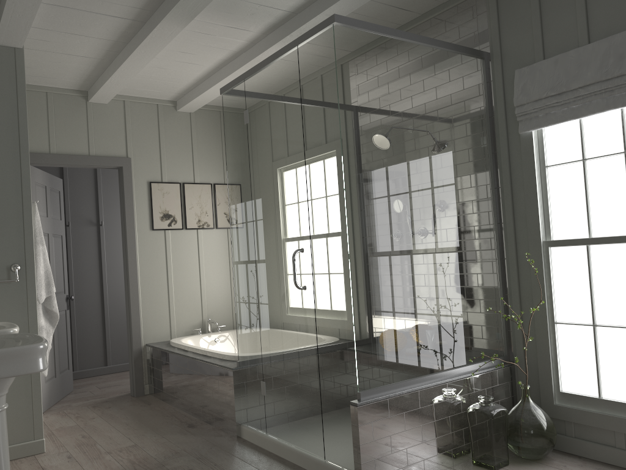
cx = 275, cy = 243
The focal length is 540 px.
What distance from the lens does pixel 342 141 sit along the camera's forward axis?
8.76ft

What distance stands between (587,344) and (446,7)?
2256 millimetres

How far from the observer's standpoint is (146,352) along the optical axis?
5.01 m

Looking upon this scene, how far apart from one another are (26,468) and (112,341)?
2900 mm

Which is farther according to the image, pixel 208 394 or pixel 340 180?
pixel 208 394

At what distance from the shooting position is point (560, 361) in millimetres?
3024

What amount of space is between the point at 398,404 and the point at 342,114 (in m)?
1.47

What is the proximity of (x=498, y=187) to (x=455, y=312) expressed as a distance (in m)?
0.84

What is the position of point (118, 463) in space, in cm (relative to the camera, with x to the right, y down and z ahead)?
(-94, 133, 326)

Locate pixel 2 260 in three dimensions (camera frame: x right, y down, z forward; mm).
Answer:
(-1759, 109, 3488)

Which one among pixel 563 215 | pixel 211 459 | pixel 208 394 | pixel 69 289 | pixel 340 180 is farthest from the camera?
pixel 69 289

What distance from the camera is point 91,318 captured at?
6.03m

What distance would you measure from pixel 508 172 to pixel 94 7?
271 cm

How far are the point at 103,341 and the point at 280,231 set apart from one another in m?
3.73

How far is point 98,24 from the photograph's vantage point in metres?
3.55

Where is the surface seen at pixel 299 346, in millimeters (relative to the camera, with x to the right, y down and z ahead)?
(135, 576, 3037)

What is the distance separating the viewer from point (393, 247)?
9.24 ft

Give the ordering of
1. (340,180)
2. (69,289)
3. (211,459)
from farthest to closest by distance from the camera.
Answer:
1. (69,289)
2. (211,459)
3. (340,180)

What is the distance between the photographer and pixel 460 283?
122 inches

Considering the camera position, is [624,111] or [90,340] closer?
[624,111]

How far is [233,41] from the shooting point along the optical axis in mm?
3959

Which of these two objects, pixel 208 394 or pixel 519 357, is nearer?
pixel 519 357

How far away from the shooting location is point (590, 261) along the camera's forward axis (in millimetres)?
2864
